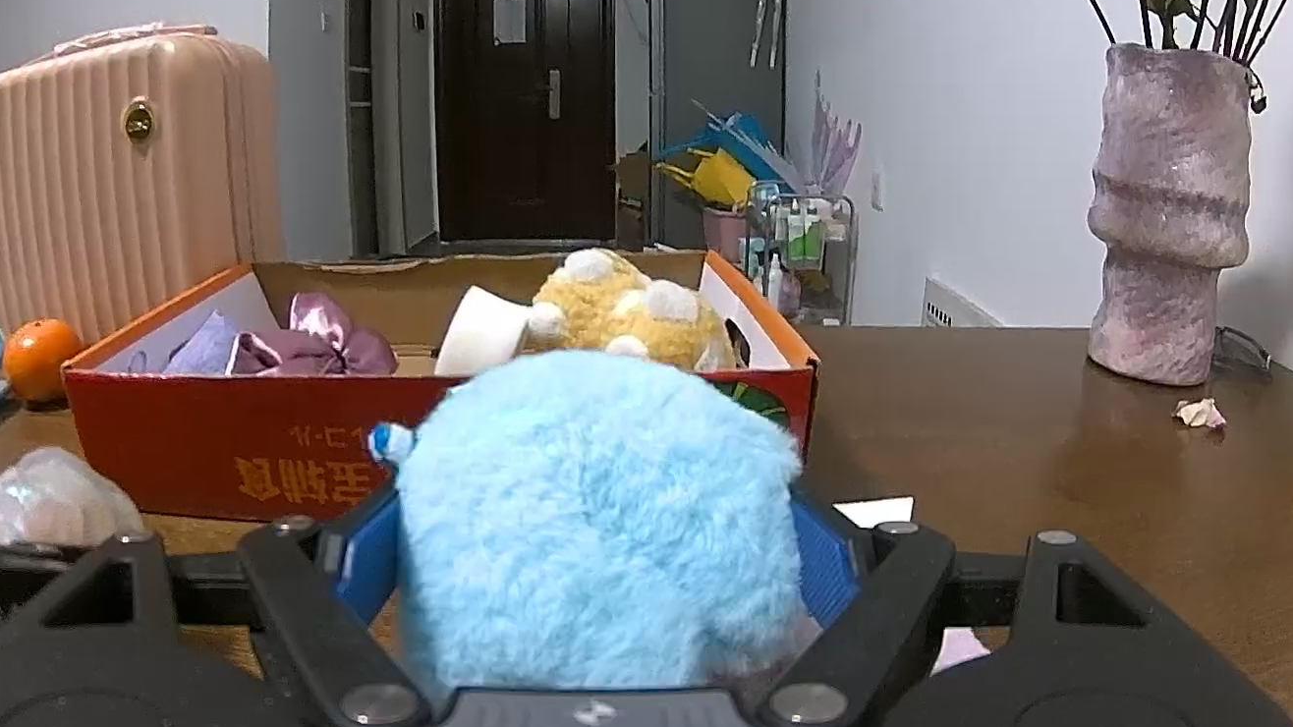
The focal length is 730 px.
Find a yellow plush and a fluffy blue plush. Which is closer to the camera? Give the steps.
Yellow plush: pixel (571, 310), depth ~ 31.8 cm
Fluffy blue plush: pixel (597, 515), depth ~ 11.4 cm
Comparison: 11.4 < 31.8
Closer: fluffy blue plush
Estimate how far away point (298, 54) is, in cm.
265.5
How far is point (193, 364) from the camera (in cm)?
32.5
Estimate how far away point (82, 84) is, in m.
0.39
